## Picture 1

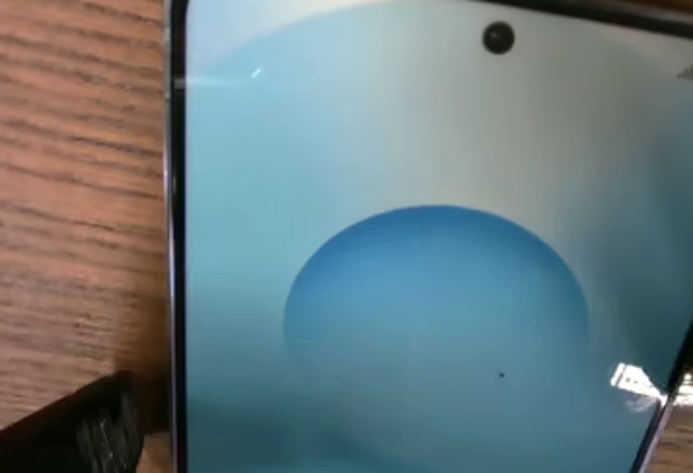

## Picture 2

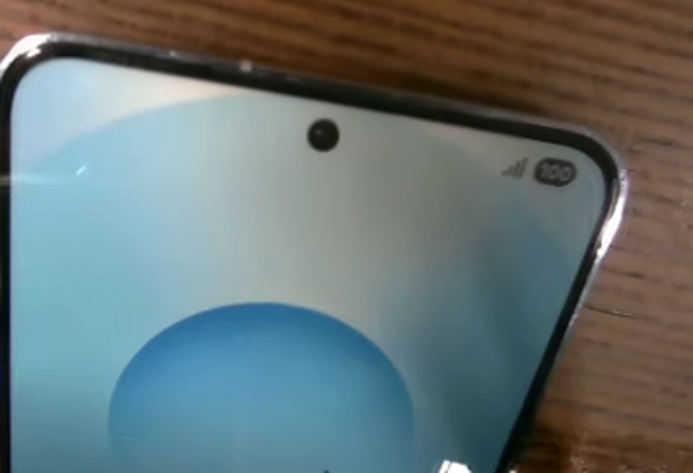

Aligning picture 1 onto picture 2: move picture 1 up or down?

down

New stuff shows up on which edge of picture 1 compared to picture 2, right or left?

left

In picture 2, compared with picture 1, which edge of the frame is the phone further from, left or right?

right

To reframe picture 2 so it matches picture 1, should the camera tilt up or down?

down

